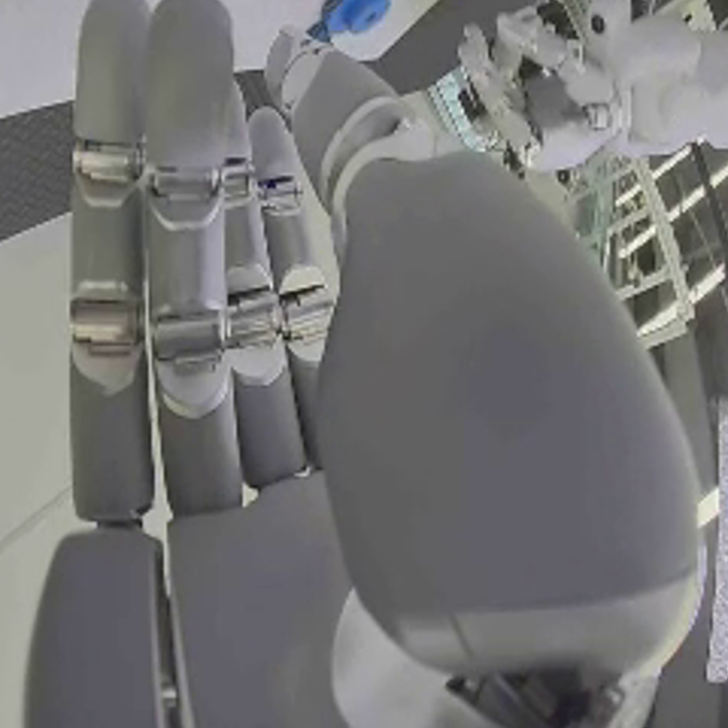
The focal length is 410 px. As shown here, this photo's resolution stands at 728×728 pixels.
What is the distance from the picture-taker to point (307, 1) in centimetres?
21.0

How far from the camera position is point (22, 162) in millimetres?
179

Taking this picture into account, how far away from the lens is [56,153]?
0.19 meters

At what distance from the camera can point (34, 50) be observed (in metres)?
0.12

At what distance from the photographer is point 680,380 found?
95.61 inches

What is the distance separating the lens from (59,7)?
0.11 meters
